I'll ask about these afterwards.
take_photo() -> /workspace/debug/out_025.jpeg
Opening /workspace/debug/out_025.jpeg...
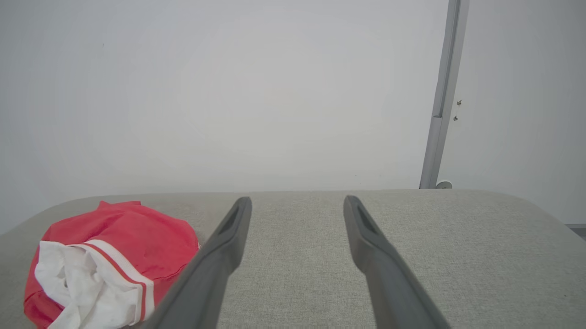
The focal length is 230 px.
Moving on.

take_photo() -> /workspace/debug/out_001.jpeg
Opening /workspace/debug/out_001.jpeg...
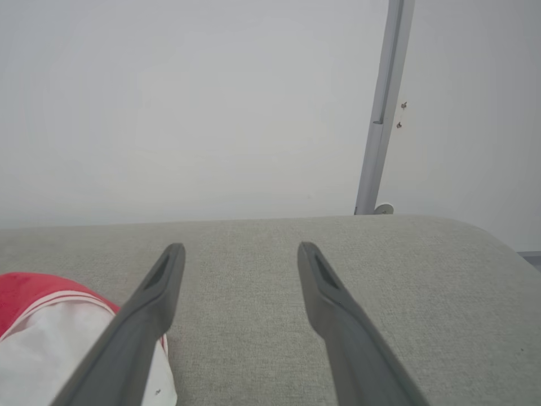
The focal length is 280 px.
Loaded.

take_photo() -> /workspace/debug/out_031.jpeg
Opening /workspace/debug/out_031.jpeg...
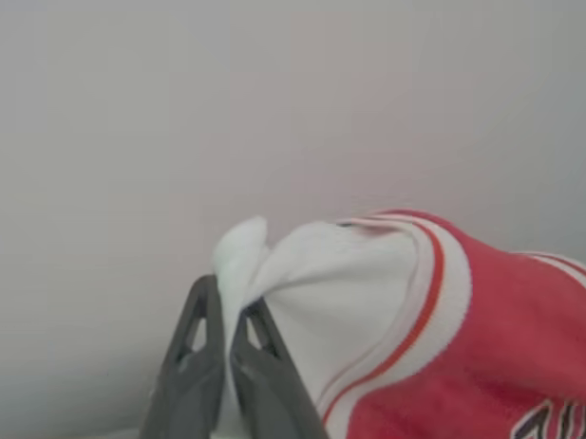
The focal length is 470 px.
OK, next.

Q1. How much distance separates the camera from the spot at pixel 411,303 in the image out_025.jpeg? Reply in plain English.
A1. Along the camera's viewing axis, the spot at pixel 411,303 in the image out_025.jpeg is 2.3 inches out.

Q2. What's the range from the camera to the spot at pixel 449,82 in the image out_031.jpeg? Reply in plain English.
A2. From where the picture was taken, the spot at pixel 449,82 in the image out_031.jpeg is about 14.2 inches away.

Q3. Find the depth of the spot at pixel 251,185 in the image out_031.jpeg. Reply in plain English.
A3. The picture puts the spot at pixel 251,185 in the image out_031.jpeg at a depth of 14.2 inches.

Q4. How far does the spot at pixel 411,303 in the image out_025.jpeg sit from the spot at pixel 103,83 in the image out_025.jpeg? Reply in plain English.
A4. In the real scene, the spot at pixel 103,83 in the image out_025.jpeg and the spot at pixel 411,303 in the image out_025.jpeg are separated by 30.9 inches, point to point.

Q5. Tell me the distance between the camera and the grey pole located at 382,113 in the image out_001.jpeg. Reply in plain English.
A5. Measured from the camera, the grey pole located at 382,113 in the image out_001.jpeg is 23.5 inches away.

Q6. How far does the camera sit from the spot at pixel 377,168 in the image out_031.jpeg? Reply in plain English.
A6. The distance from the camera to the spot at pixel 377,168 in the image out_031.jpeg is 15.1 inches.

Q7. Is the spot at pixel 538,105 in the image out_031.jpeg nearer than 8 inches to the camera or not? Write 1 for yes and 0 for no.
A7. 0

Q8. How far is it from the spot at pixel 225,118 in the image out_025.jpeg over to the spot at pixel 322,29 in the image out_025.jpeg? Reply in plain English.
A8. A string stretched from the spot at pixel 225,118 in the image out_025.jpeg to the spot at pixel 322,29 in the image out_025.jpeg would measure 12.3 inches.

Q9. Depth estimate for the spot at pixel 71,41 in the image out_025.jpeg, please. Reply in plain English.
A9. The spot at pixel 71,41 in the image out_025.jpeg sits 21.4 inches from the camera.

